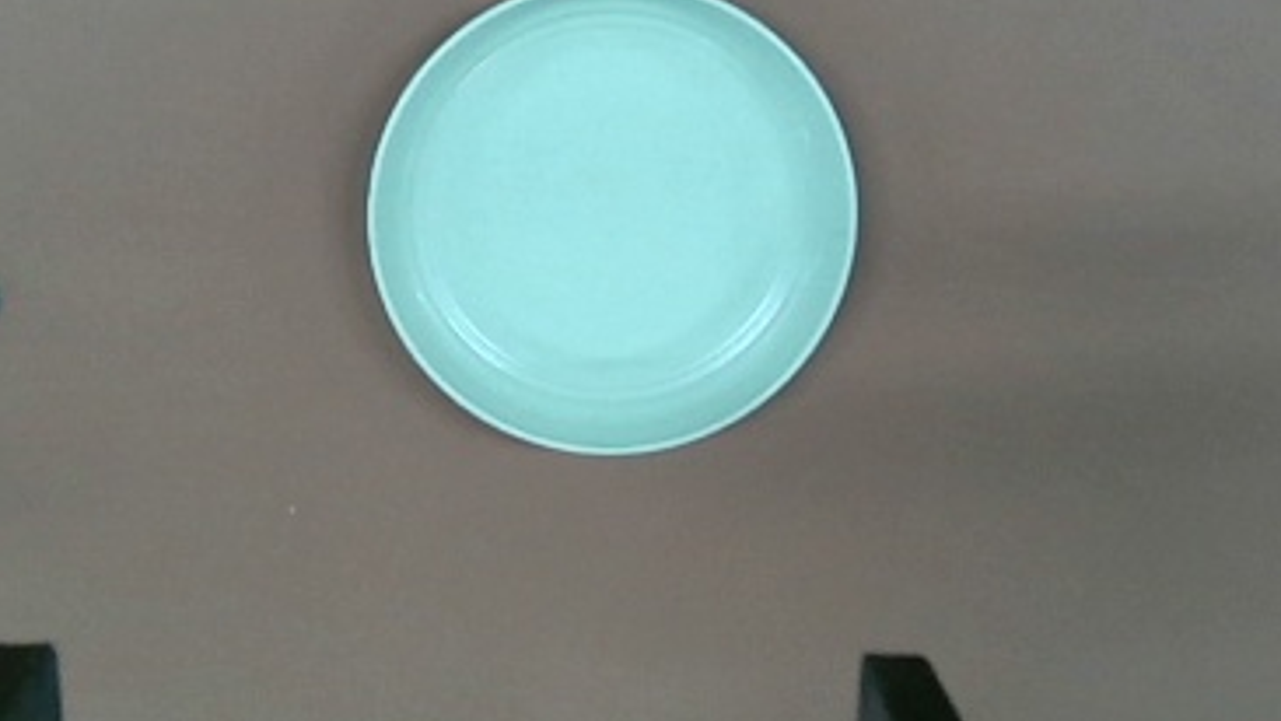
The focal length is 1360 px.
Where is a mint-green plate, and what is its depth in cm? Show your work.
Pixel: (610, 201)
Edge pixels: (369, 217), (855, 217)
Size in the image = 855 - 369 = 486 px
Real size ≈ 19.9 cm
Depth = focal length * real size / size in the image = 1360 * 19.9 / 486 = 55.7 cm
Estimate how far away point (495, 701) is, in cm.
61.6
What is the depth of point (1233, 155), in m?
0.57
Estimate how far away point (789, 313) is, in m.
0.57
